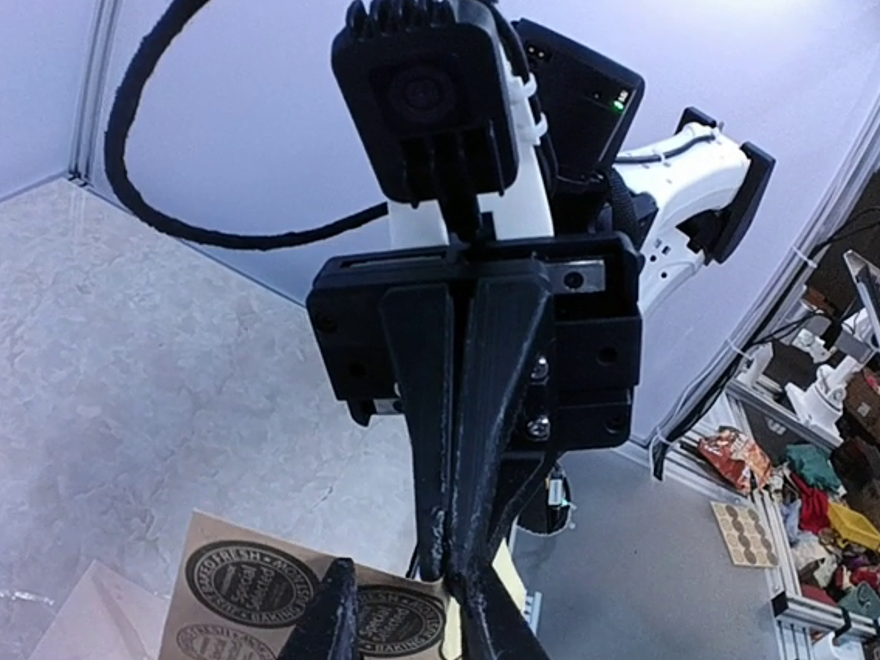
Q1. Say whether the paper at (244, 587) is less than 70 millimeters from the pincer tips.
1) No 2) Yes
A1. 2) Yes

